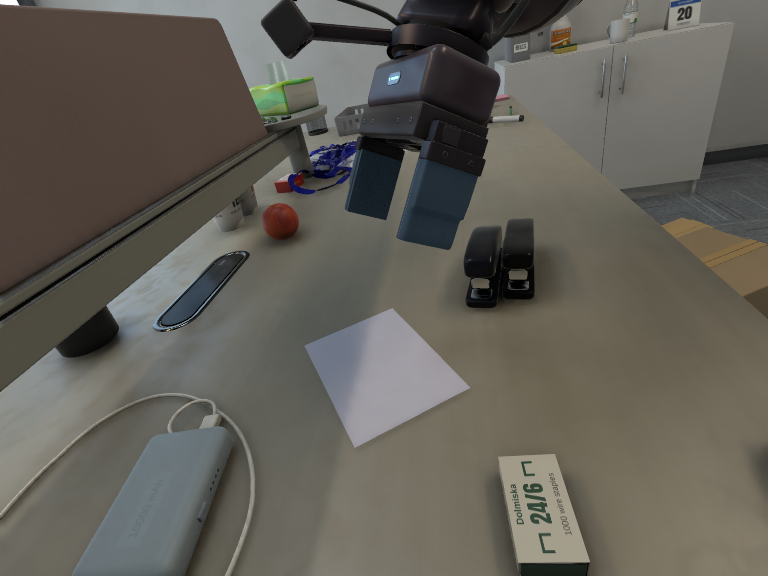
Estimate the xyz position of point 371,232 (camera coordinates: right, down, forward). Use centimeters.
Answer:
(-2.0, -9.0, 64.7)

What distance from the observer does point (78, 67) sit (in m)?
0.416

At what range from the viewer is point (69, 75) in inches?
15.94

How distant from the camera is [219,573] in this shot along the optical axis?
0.243 m

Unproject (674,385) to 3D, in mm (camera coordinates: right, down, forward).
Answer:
(216, 72, 297)

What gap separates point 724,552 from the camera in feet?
0.676

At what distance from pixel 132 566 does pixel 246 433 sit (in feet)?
0.372

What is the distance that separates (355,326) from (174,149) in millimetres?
365

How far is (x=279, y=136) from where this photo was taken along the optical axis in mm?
877

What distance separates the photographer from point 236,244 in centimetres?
71.4

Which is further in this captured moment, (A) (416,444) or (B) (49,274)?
(B) (49,274)

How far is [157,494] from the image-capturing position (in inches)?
10.68

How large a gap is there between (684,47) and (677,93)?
19.7 centimetres

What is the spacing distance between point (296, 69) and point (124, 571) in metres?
2.752

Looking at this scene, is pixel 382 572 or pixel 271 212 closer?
pixel 382 572

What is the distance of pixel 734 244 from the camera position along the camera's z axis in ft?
4.251

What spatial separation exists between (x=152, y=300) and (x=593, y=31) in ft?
8.666

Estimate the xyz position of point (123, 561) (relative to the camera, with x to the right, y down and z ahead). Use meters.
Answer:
(-0.154, 0.162, 0.236)

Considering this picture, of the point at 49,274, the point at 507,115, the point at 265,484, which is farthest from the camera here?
the point at 507,115

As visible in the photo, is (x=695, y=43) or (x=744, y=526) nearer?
(x=744, y=526)

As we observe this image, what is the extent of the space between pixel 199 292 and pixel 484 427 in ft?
1.470

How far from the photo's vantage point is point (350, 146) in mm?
1180

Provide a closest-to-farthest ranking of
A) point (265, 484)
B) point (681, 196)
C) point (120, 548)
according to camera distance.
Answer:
point (120, 548)
point (265, 484)
point (681, 196)
